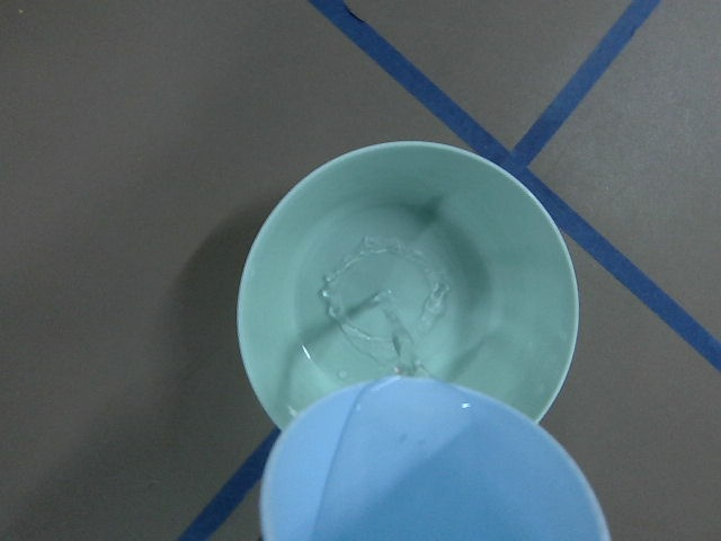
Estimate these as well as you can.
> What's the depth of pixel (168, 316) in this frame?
~21.9 centimeters
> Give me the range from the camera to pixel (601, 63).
~22.9 centimeters
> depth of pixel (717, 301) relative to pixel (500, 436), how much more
~8.5 centimeters
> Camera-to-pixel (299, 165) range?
~22.1 centimeters
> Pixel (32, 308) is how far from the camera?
~21.5 centimeters
